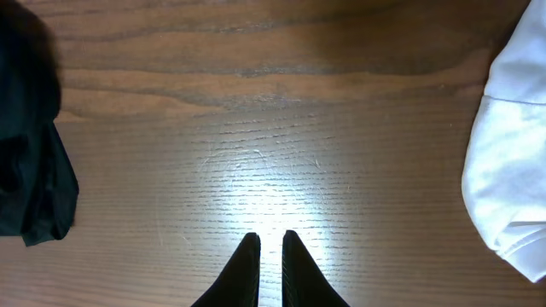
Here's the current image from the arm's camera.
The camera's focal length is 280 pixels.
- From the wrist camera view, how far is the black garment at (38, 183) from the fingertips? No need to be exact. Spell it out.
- Twenty-two centimetres
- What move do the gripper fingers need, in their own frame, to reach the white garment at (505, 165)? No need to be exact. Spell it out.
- Thirteen centimetres right, zero centimetres up, six centimetres forward
